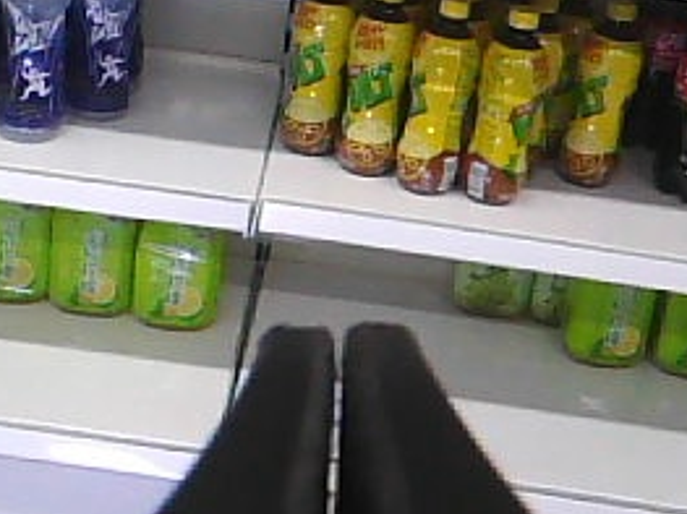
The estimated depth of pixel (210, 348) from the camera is 1.5 m.
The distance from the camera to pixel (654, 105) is 1.4 m.
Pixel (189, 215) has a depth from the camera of 1.3 m.
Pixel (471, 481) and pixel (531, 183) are 1.3 m apart.
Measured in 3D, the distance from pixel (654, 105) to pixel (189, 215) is 0.5 m.
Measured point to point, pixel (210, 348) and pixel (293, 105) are 0.3 m apart.
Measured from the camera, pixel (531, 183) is 1.4 m away.
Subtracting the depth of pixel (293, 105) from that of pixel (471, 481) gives -1.3 m.
